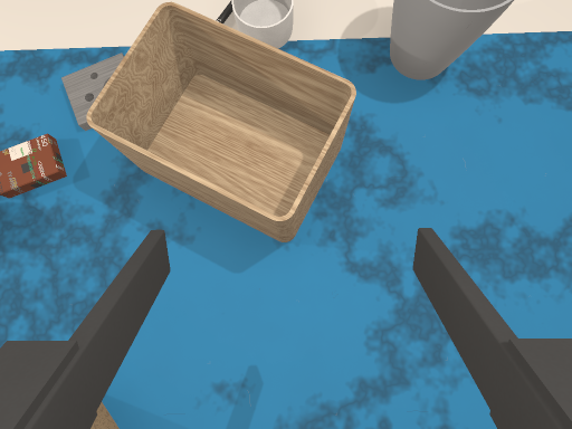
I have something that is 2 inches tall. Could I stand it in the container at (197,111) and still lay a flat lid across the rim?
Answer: Yes.
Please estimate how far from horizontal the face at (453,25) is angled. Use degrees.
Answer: 85
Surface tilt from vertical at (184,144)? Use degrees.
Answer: 90
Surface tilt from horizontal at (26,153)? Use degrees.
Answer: 0
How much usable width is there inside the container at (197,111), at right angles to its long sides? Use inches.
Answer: 4
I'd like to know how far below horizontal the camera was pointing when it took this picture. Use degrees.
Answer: 78
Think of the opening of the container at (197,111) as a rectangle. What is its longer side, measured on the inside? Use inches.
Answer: 6
